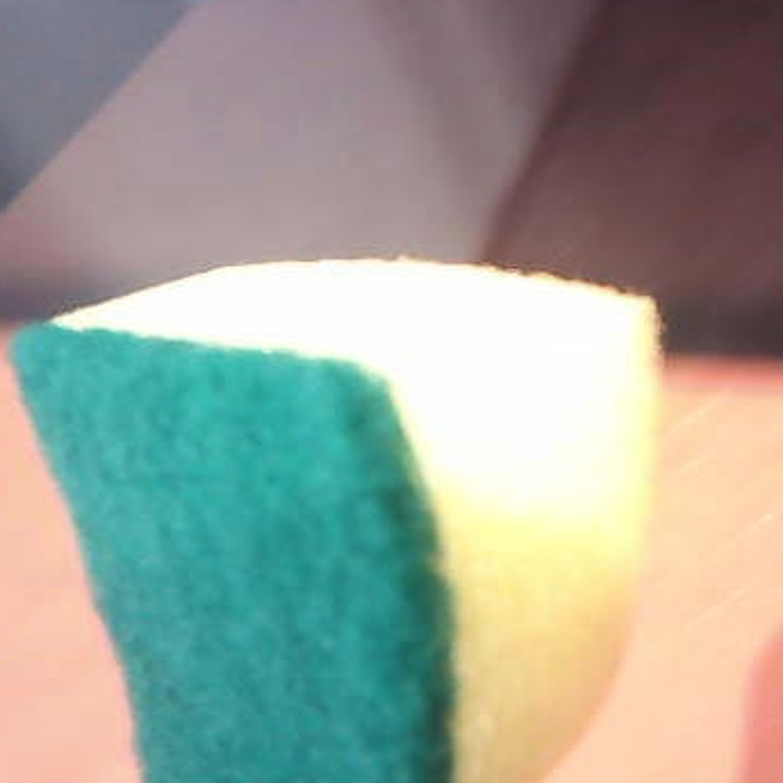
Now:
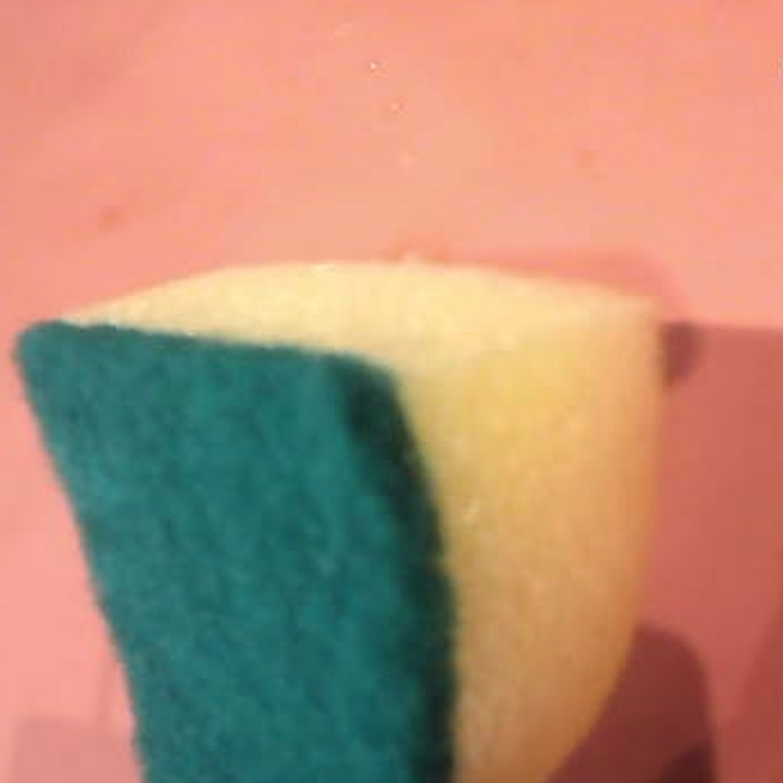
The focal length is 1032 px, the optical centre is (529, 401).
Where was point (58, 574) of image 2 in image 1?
out of view
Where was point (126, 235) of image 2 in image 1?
[77, 672]
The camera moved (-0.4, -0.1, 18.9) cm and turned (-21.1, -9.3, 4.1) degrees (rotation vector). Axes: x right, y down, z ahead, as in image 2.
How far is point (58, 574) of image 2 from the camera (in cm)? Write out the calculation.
In image 1: out of view, so can't triangulate
Depth by eye ~ 23.5 cm
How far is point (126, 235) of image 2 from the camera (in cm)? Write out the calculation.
In image 1: (77, 672)
Lens distortion: small
Without the rotation = (77, 672) rotated by (21.1, 9.3, -4.1) degrees = (282, 304)
Disparity in x = 282 - 126 = 156 px
Pixels from centre = 282 - 529 = -247 px
Depth = (focal length * move right - pixels from centre * move ahead) / disparity = (1032 * (-0.4) - (-247) * 18.9) / 156 = (-412.8 - (-4668.3)) / 156 = 4255.5 / 156 = 27.3 cm
